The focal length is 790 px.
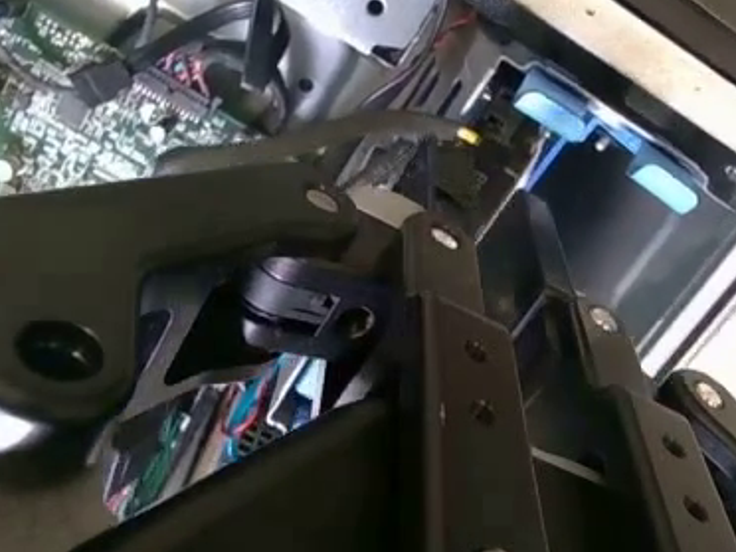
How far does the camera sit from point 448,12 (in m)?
0.21

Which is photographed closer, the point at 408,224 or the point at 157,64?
the point at 408,224

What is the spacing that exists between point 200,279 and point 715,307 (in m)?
0.13

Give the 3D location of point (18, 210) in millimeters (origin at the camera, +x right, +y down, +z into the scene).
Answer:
(-35, -7, 82)

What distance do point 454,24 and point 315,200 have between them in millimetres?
122

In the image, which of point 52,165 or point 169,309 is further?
point 52,165

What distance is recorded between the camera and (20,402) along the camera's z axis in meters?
0.07

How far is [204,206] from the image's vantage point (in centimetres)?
9.7

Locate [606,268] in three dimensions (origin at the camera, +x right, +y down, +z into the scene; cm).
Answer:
(7.2, -0.2, 23.2)

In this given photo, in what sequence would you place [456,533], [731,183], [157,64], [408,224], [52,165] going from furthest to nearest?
[52,165], [157,64], [731,183], [408,224], [456,533]

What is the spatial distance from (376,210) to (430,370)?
4.1 cm

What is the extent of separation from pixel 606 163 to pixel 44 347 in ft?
0.76

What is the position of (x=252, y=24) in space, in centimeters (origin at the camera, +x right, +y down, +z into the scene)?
(-3.2, -7.0, 21.7)

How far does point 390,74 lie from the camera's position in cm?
23.1

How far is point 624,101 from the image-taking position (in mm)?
170

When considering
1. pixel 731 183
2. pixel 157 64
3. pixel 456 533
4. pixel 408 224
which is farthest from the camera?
pixel 157 64

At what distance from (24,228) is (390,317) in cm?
4.4

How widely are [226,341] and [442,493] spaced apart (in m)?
0.04

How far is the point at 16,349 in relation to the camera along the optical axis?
69mm

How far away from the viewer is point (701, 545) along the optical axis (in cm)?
7.5

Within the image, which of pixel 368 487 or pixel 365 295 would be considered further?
pixel 365 295

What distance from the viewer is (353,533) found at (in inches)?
2.85

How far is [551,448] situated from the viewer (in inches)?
4.08
